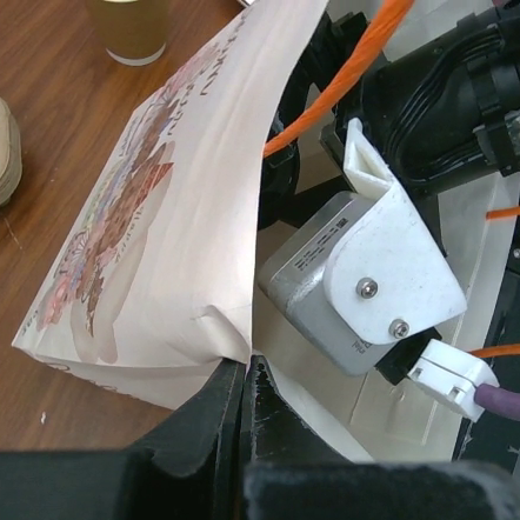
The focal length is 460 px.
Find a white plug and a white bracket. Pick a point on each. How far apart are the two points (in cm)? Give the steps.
White plug: pixel (450, 373), depth ≈ 13.2 cm
White bracket: pixel (395, 265), depth ≈ 12.3 cm
Difference in the image plane ≈ 3.6 cm
Depth difference = 13.2 − 12.3 = 0.9 cm
Total distance = √(difference in the image plane² + depth difference²) = √(3.6² + 0.9²) = 3.7 cm
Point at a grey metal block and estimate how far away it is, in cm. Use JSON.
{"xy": [307, 271], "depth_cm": 12.1}
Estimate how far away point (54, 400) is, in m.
0.369
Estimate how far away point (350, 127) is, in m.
0.150
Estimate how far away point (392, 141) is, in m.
0.165
